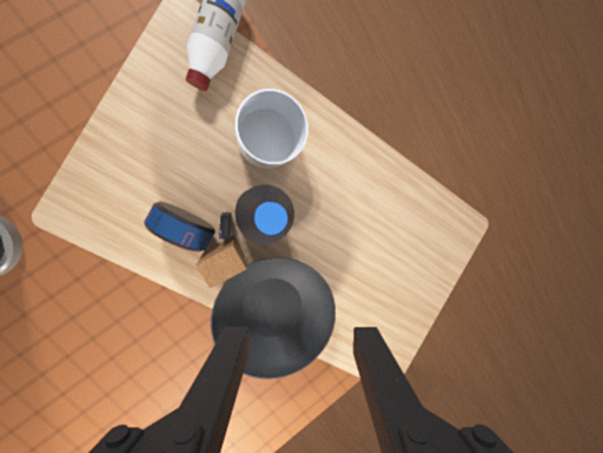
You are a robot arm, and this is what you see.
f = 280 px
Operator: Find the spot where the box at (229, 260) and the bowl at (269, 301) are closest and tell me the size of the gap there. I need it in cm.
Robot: approximately 0.6 cm
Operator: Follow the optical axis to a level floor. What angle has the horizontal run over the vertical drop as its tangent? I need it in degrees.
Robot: approximately 14°
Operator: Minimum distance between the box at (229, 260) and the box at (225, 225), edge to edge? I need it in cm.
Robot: approximately 0.6 cm
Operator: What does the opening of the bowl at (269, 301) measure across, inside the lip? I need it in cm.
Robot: approximately 18.1 cm
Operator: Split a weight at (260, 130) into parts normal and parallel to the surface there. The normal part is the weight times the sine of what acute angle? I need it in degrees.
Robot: approximately 90°
